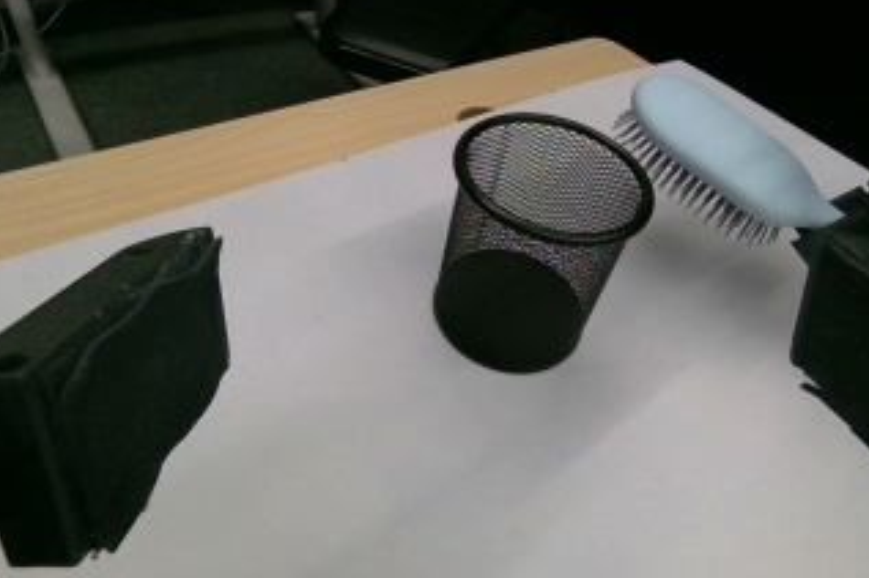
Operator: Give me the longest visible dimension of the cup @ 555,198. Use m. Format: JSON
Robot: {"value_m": 0.125}
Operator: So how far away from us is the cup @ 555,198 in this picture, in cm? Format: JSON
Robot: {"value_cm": 31.3}
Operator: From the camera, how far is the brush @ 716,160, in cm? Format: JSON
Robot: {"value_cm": 31.8}
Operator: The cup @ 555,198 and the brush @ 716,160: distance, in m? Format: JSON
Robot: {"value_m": 0.090}
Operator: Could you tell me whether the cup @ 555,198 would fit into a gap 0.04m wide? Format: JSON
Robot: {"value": false}
